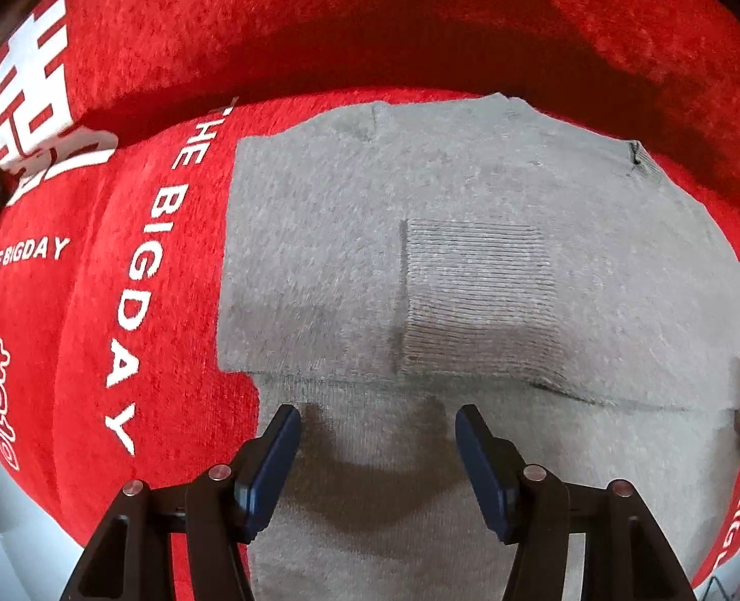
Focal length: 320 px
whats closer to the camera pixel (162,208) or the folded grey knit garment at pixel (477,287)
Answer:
folded grey knit garment at pixel (477,287)
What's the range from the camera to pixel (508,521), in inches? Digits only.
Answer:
2.3
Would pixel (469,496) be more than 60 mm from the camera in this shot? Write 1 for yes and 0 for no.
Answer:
1
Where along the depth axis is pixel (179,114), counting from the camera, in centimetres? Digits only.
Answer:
24.3
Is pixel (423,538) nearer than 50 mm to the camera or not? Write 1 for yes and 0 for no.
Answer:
0
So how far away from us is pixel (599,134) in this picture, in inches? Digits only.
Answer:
8.3
